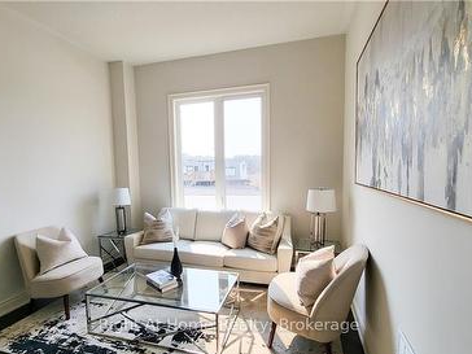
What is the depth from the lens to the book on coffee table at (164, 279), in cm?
227.6
